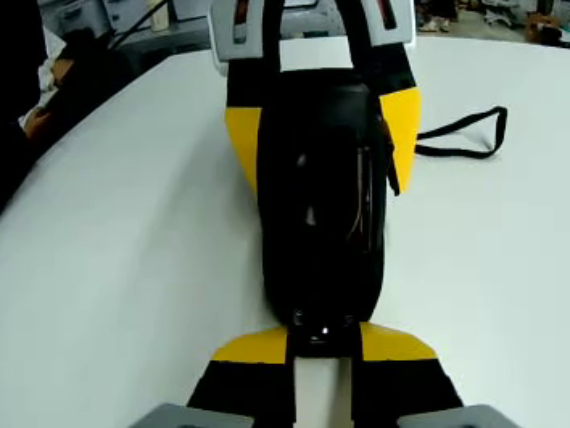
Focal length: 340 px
Input: Is the spot at pixel (487, 280) out past 8.2 cm from the camera? Write 1 for yes and 0 for no.
Output: 1
Input: From this vantage point, how far off is the spot at pixel (87, 219)?
Output: approx. 21.1 cm
Input: Would you say the spot at pixel (409, 237) is behind the spot at pixel (519, 399), depth-wise, from the camera's view? Write 1 for yes and 0 for no.
Output: 1
Input: I need to know: is the spot at pixel (70, 246) nearer the camera than the spot at pixel (76, 366) is? Write 1 for yes and 0 for no.
Output: 0
